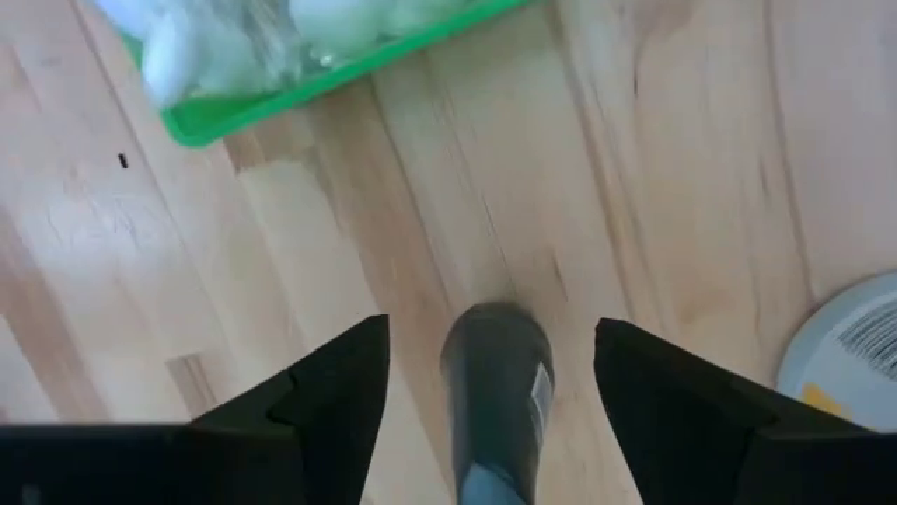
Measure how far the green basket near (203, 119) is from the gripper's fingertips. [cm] 12.5 cm.
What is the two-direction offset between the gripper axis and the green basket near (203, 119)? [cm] 9.6 cm to the left; 4.5 cm up.
